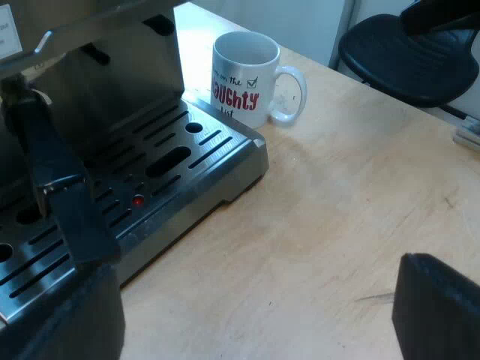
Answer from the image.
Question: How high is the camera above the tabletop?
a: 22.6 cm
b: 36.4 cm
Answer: b

